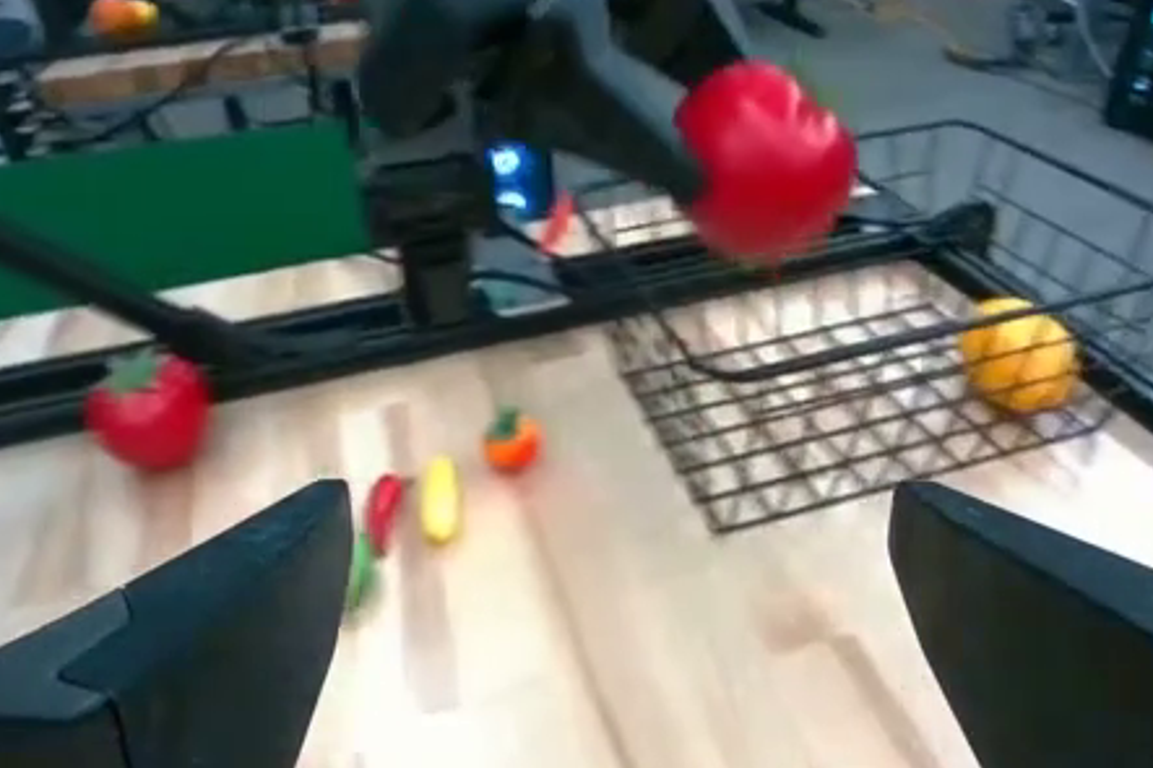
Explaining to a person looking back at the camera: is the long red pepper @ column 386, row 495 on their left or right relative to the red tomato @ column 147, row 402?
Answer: Left.
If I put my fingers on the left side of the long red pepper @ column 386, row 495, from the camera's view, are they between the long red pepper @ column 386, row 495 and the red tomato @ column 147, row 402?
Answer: Yes.
